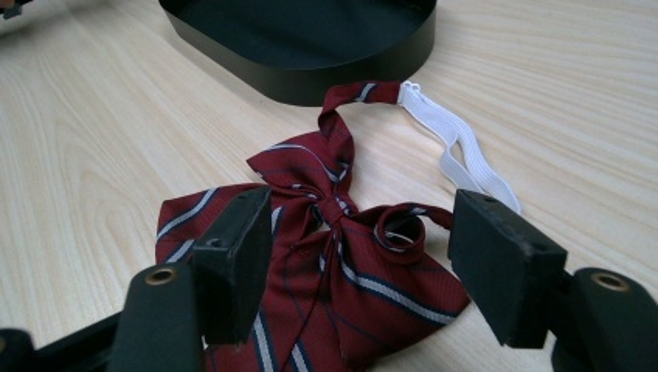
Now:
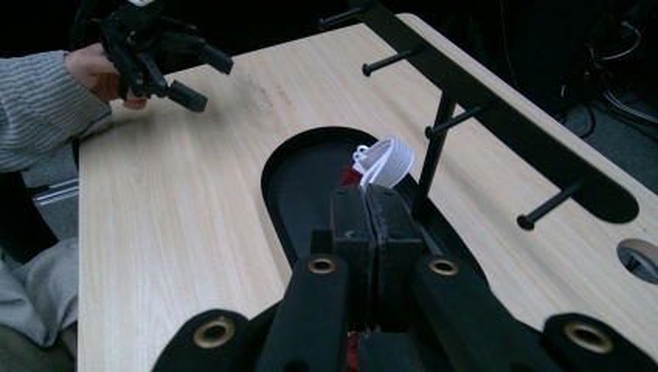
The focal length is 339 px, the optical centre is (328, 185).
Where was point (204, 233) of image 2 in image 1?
[110, 73]
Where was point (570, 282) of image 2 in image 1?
out of view
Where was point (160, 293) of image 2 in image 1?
[67, 128]
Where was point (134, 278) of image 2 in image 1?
[33, 129]
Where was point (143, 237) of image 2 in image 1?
[39, 99]
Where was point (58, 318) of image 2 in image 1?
out of view
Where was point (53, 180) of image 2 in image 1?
out of view
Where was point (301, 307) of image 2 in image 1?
on the gripper
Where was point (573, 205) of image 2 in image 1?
out of view
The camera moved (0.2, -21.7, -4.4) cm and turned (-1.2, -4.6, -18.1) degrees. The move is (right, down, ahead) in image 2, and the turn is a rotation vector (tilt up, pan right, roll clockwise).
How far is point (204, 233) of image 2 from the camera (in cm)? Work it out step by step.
Match in image 1: (110, 73)
Lens distortion: small
Without the rotation = (110, 73) rotated by (1.2, 4.6, 18.1) degrees = (189, 14)
Shift in y = 14 − 233 = -219 px
Pixels from centre = 14 − 185 = -171 px
Depth = (focal length × move down − pixels from centre × move ahead) / shift = (339 × (-21.7) − (-171) × (-4.4)) / (-219) = (-7356.3 − 752.4) / (-219) = -8108.7 / (-219) = 37.0 cm
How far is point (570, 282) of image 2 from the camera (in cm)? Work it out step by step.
Match in image 1: out of view, so can't triangulate
Estimated depth ≈ 31.4 cm
